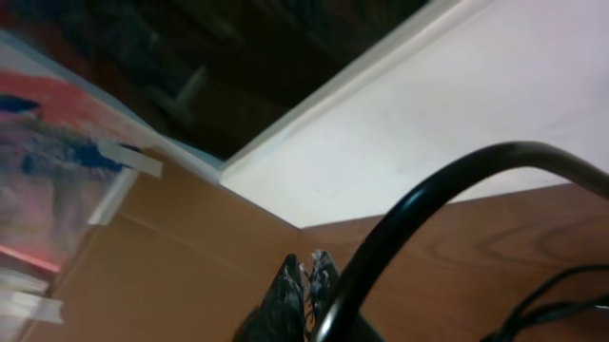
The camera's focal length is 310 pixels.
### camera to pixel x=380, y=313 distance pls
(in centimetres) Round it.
67 cm

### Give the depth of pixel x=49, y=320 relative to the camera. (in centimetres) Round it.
76 cm

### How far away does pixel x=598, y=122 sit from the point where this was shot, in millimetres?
397 mm

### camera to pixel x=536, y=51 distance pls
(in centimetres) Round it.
35 cm

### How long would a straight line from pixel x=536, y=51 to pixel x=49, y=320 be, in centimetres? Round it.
111 cm

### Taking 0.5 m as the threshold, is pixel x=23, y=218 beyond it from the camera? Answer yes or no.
yes

